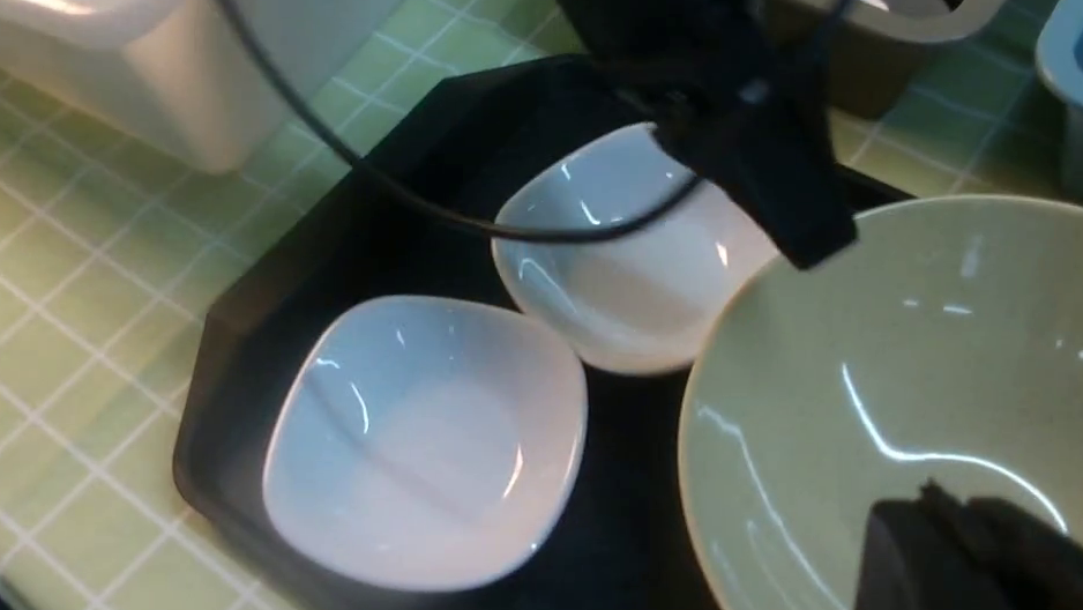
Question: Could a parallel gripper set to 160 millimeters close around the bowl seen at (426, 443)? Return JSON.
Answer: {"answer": true}

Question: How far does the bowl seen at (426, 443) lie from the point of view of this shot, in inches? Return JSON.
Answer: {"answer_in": 18.0}

